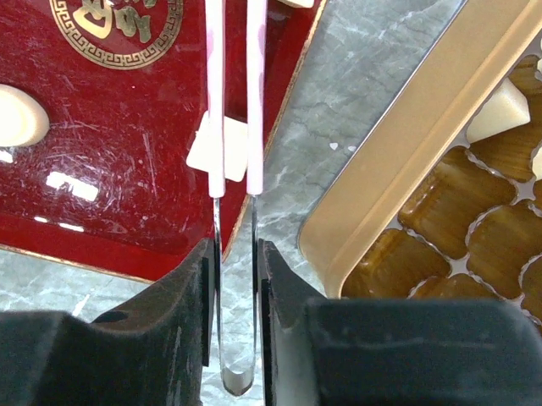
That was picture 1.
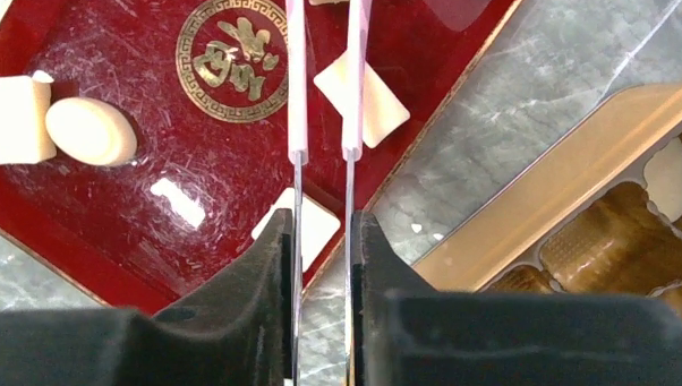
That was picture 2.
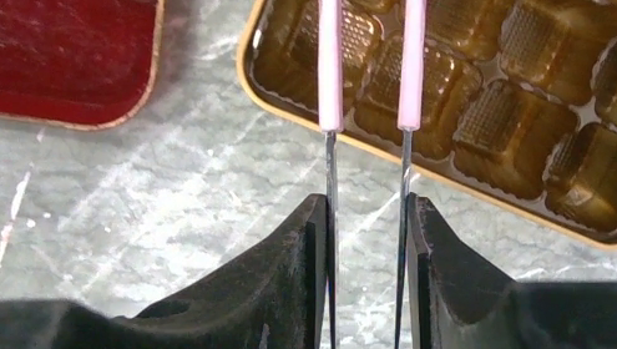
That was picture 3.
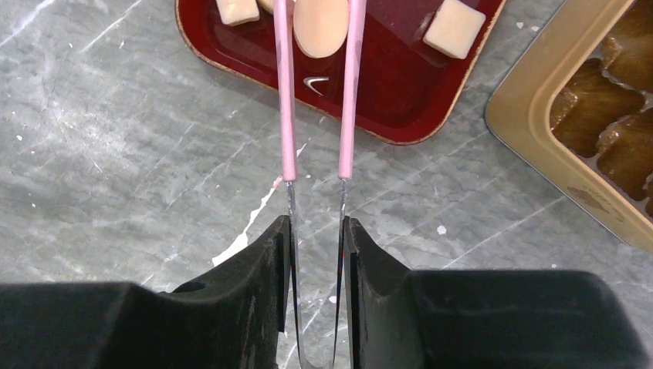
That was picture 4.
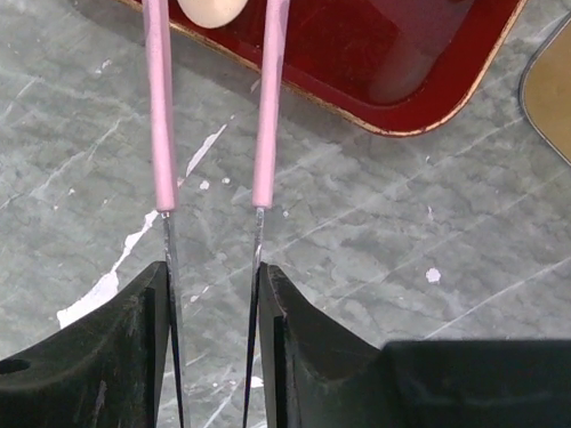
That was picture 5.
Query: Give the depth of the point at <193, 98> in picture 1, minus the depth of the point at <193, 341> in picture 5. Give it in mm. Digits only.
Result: -43
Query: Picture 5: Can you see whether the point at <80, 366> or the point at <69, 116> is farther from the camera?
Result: point at <69, 116>
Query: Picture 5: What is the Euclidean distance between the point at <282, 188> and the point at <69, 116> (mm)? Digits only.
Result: 88
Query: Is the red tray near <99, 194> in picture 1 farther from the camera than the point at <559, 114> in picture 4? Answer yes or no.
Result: no
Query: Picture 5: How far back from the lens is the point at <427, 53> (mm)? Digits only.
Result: 198
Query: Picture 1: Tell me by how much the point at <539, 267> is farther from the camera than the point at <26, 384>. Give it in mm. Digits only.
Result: 195
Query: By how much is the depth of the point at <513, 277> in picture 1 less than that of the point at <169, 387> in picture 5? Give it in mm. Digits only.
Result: 31
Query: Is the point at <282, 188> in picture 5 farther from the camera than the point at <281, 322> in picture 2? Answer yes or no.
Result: yes
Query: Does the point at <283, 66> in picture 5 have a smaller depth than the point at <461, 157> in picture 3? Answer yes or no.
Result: yes
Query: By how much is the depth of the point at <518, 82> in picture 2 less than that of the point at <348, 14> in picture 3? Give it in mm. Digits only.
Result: 34
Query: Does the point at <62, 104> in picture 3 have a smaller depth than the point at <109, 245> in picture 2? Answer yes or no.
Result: no
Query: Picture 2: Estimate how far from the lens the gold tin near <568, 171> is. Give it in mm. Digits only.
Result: 177
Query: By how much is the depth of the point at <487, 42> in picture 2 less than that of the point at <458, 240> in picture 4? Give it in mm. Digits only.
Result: 62
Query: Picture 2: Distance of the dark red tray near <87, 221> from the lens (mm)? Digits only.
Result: 229
